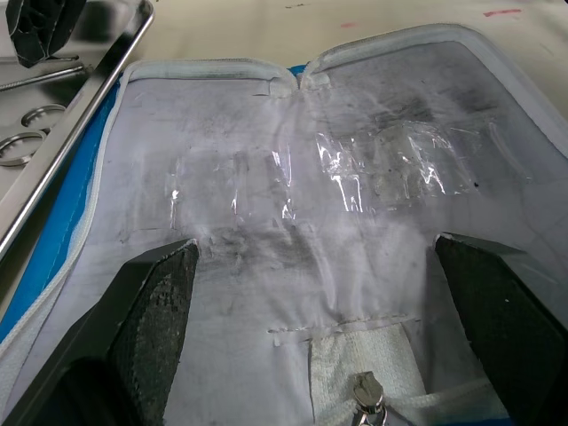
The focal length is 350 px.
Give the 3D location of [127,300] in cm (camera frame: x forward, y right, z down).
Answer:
(6.3, -2.9, 1.6)

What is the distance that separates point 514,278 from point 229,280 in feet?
0.228

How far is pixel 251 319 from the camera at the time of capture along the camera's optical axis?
0.093 metres

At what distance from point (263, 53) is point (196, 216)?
11.9 cm

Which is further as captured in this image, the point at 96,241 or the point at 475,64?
the point at 475,64

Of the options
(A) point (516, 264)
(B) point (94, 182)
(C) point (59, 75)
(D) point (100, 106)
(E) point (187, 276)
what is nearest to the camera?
(A) point (516, 264)

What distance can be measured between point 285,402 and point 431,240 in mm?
59

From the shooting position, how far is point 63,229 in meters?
0.105

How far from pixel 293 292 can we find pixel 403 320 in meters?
0.029

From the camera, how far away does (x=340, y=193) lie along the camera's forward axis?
0.374 feet

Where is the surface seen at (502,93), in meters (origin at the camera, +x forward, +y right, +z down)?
(0.132, 0.084, -0.045)

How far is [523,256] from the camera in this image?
7.2 centimetres

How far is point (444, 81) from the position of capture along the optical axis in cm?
14.3

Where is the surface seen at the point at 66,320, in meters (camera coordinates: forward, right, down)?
(0.091, -0.057, 0.029)

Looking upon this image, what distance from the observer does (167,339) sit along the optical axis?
0.253ft

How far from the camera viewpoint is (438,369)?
0.081 metres

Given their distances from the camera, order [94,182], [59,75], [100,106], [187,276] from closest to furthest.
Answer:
1. [187,276]
2. [94,182]
3. [100,106]
4. [59,75]

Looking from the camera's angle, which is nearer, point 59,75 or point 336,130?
point 336,130

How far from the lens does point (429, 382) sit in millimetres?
79

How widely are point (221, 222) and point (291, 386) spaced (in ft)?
0.176

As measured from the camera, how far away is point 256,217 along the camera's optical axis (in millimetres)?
112

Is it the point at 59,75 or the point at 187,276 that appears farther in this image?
the point at 59,75

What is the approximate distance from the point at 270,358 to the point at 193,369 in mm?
19
